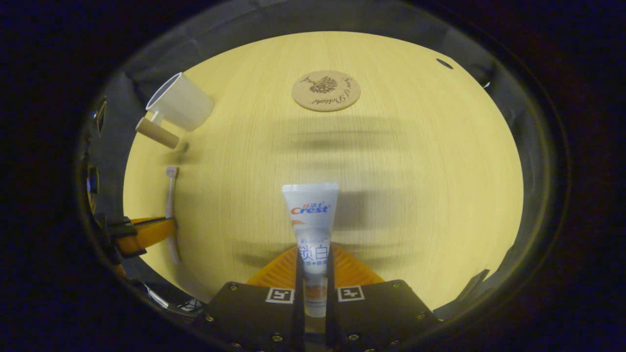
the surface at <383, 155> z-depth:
14.7 centimetres
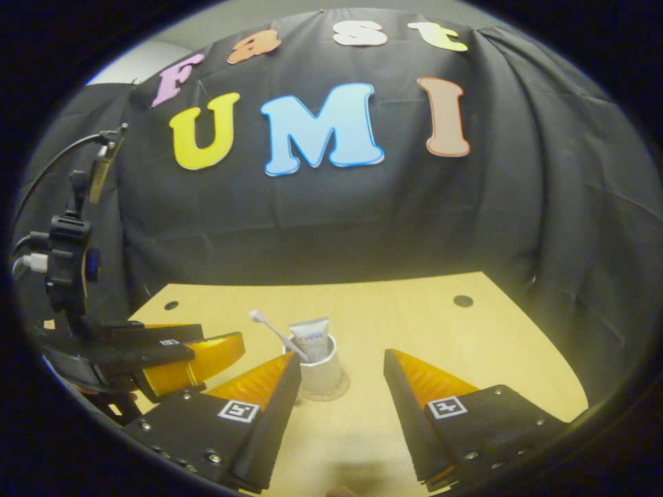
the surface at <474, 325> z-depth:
38.4 centimetres
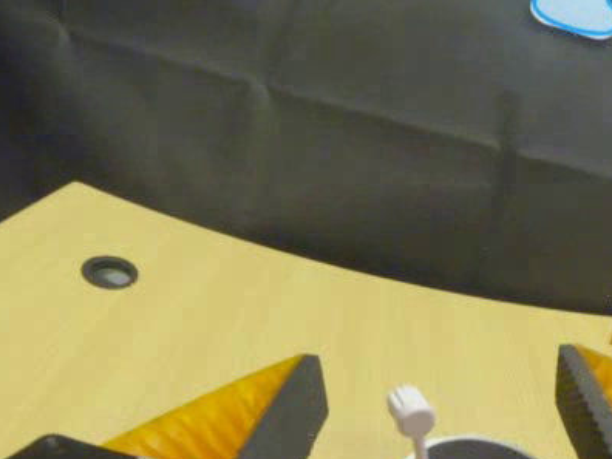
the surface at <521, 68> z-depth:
55.3 centimetres
